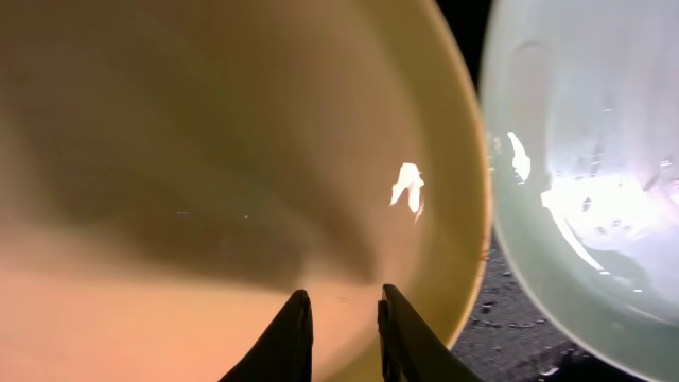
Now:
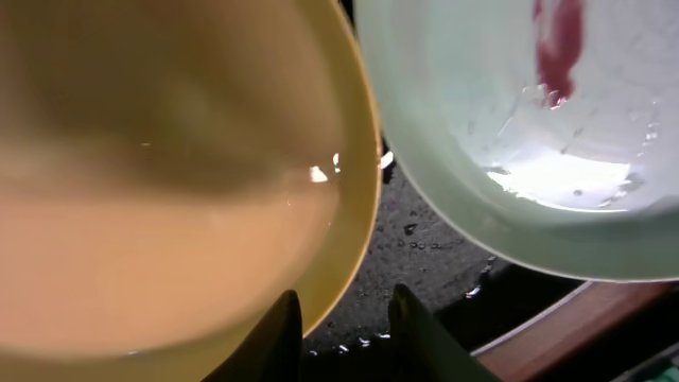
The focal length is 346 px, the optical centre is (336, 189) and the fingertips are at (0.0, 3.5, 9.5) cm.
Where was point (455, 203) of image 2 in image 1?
[568, 298]
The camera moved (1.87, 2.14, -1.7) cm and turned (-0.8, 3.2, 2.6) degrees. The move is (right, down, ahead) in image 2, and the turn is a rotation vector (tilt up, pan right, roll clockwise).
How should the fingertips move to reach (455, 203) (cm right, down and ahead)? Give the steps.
Match in image 1: (568, 298)
Lens distortion: small
Corrected for the turn = (568, 298) rotated by (0.8, -3.2, -2.6) degrees = (544, 279)
Disparity in x = 544 − 455 = 89 px
Pixels from centre = 544 − 336 = 208 px
Depth = (focal length × move right − pixels from centre × move ahead) / disparity = (346 × 1.87 − 208 × (-1.7)) / 89 = (647.02 − (-353.6)) / 89 = 1000.62 / 89 = 11.2 cm
Right of the camera = (x − centre x) × depth / focal length = (455 − 336) × 11.2 / 346 = 3.9 cm
Down from the camera = (y − centre y) × depth / focal length = (203 − 189) × 11.2 / 346 = 0.5 cm
From the fingertips = (right, down, depth) − fingertips = (3.9, 0.5, 11.2) − (0.0, 3.5, 9.5) = (3.9, -3.0, 1.7) cm
Between the fingers? no
